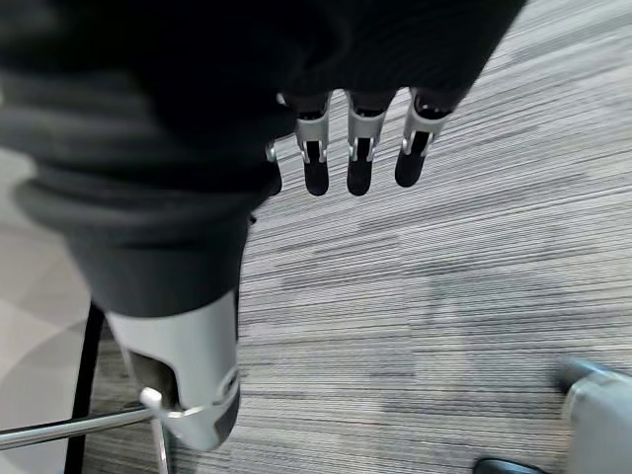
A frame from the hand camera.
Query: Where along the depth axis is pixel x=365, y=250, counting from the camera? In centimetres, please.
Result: The depth is 69.3 cm.
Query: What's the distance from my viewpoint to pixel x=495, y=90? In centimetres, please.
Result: 63.8 cm from the camera.
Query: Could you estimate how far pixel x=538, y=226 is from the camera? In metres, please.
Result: Around 0.549 m.
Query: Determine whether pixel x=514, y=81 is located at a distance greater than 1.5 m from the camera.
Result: no
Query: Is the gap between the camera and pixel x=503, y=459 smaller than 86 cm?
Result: yes
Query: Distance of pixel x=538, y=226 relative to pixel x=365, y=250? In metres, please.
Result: Roughly 0.312 m.
